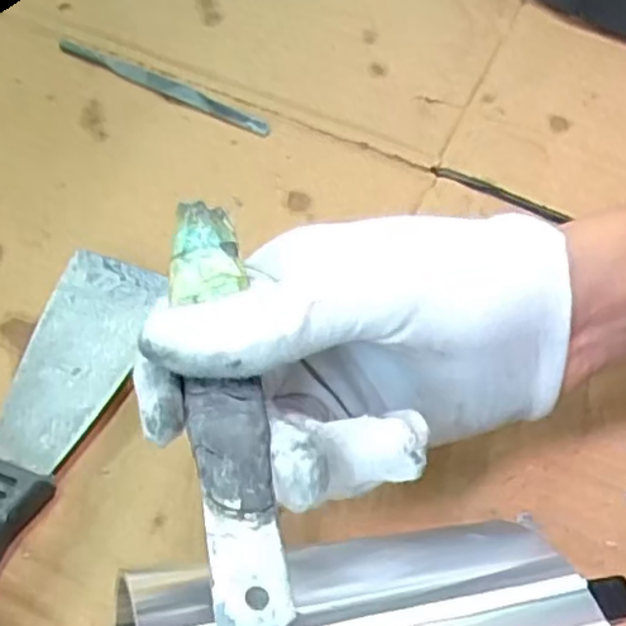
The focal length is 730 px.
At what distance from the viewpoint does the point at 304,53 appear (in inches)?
15.23

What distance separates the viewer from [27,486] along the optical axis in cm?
25.6

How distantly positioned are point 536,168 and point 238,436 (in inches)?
8.96

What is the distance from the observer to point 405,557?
7.60 inches

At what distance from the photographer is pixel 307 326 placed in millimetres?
191

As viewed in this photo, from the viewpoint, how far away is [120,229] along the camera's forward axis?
0.325 meters

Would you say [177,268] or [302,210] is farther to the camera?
[302,210]

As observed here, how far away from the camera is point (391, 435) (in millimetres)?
193

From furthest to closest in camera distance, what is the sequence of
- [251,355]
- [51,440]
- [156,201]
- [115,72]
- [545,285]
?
1. [115,72]
2. [156,201]
3. [51,440]
4. [545,285]
5. [251,355]

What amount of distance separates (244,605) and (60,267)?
0.203m

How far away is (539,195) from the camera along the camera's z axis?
33.8 centimetres

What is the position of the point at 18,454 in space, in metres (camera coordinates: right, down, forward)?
(-0.108, 0.052, 0.268)

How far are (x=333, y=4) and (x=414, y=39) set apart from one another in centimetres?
5.1

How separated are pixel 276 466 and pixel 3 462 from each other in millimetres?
134

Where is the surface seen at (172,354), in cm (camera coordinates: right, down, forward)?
(-3.4, 1.0, 17.9)

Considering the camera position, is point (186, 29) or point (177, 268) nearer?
point (177, 268)

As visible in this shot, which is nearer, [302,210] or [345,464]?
[345,464]

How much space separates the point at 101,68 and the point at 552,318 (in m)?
0.271

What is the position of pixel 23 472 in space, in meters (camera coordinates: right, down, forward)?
(-0.103, 0.057, 0.260)

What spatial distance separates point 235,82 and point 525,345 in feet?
0.743

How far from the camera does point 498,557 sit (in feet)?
0.648

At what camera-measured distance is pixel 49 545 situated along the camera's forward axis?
0.261 m

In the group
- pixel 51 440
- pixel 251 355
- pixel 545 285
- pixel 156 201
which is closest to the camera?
pixel 251 355
